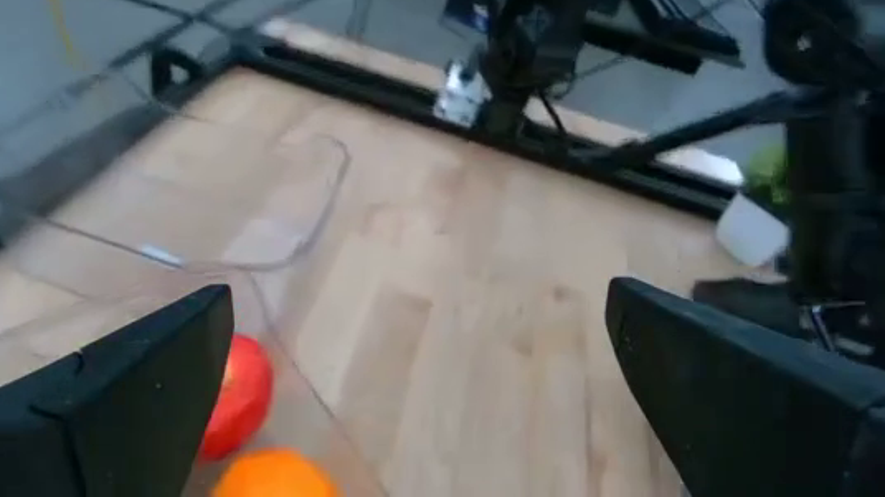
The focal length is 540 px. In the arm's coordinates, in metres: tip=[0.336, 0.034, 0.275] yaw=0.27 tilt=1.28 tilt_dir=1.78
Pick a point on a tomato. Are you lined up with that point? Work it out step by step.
Tomato: at (236, 388)
Going straight down, the gripper lands: below the image
Gap right in the image ≈ -0.047 m
Gap up in the image ≈ 0.098 m
Image right, in the arm's axes = (cos(yaw), sin(yaw)) = (cos(0.27), sin(0.27)) = (0.964, 0.267)
Image up, in the arm's axes = (-sin(yaw), cos(yaw)) = (-0.267, 0.964)
Move = gap right × image right + gap up × image up = -0.047 × (0.964, 0.267) + 0.098 × (-0.267, 0.964) = (-0.071, 0.082) m
New position = tip + move = (0.336, 0.034) + (-0.071, 0.082) = (0.265, 0.116) m
Distance to move = √((-0.071)² + 0.082²) = 0.108 m
Lined up (within 0.02 m)? 0.108 ≥ 0.02, so no
